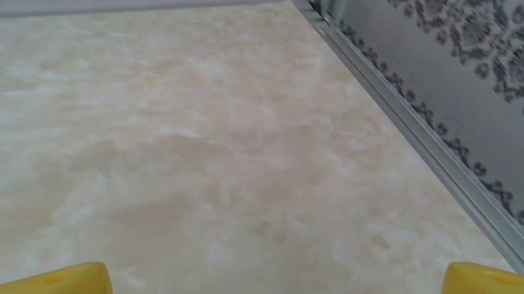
Find the depth of the aluminium rail at pixel column 414, row 125. [cm] Answer in a sentence.
Measured from the camera, the aluminium rail at pixel column 414, row 125 is 36.3 cm away.
How far laterally do the gripper fingers have to travel to be aligned with the aluminium rail at pixel column 414, row 125 (cm)? Answer in a sentence.
The TCP must translate sideways to align with the aluminium rail at pixel column 414, row 125, by 14.9 cm to the right.
